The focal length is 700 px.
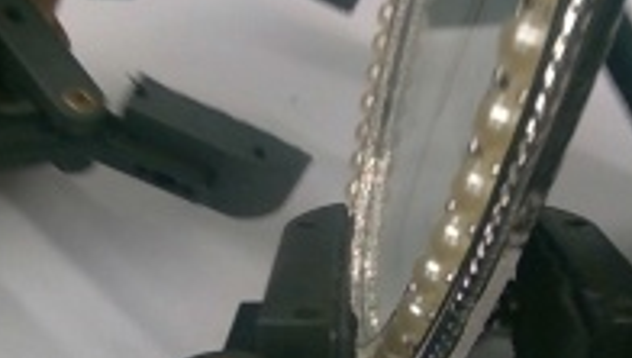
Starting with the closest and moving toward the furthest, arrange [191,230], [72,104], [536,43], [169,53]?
[536,43] < [72,104] < [191,230] < [169,53]

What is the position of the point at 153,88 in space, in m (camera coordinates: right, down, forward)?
(-0.034, -0.019, 0.154)

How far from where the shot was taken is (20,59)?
0.473ft

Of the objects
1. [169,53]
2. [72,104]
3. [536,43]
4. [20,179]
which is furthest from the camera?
[169,53]

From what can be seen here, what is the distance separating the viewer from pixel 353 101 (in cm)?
26.0

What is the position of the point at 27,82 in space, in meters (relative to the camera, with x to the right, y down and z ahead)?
(-0.057, -0.019, 0.145)

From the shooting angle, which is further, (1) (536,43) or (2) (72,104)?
(2) (72,104)

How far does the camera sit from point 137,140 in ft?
0.50

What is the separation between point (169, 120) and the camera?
0.491 feet

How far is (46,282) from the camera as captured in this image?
22.6 cm

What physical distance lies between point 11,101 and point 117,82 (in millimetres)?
149

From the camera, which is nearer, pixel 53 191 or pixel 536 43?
pixel 536 43

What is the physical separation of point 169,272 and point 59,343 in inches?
1.46

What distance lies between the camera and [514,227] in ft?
0.23

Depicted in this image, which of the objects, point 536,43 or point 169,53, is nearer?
point 536,43

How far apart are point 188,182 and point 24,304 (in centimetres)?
9.6

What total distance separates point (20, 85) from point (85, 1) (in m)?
0.21

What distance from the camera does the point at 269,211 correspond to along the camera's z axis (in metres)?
0.16

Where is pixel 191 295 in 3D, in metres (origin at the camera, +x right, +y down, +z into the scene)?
(-0.037, 0.035, 0.212)

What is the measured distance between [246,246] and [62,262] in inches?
2.39

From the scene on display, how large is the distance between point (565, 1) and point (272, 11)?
0.26m

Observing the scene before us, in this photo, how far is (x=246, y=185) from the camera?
156mm

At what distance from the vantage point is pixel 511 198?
0.07m
